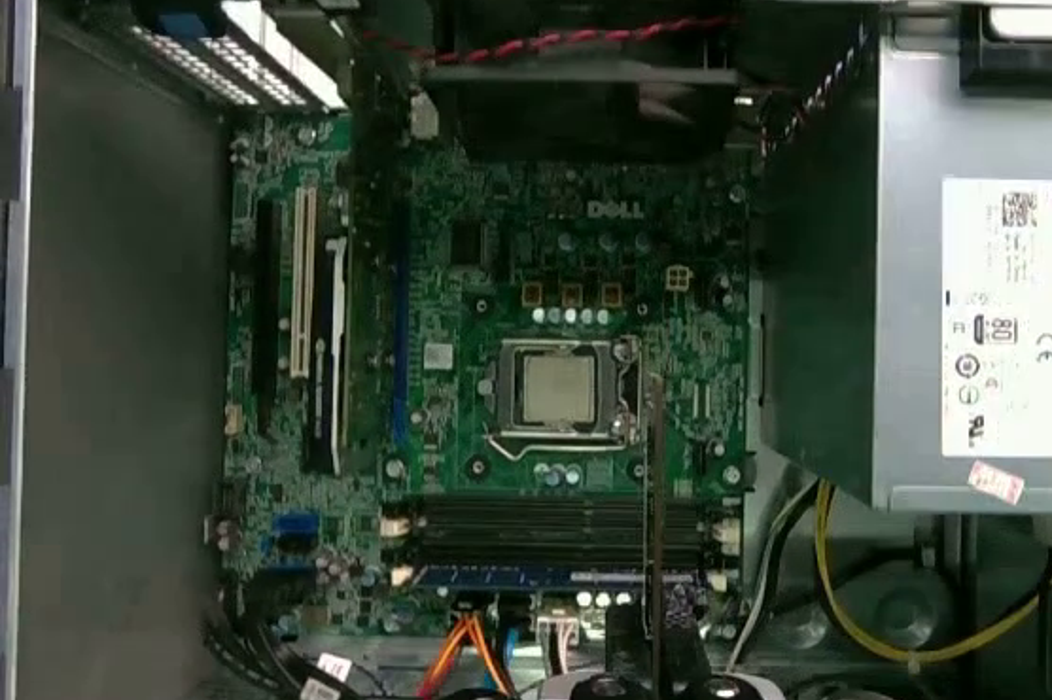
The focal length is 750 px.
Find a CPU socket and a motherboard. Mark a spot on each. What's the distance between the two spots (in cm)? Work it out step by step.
CPU socket: at (564, 390), depth ≈ 34.5 cm
Motherboard: at (456, 328), depth ≈ 35.1 cm
Difference across the image ≈ 5.8 cm
Depth difference = 35.1 − 34.5 = 0.6 cm
Total distance = √(difference across the image² + depth difference²) = √(5.8² + 0.6²) = 5.8 cm
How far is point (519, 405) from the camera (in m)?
0.345
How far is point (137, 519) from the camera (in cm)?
28.9
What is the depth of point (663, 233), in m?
0.352
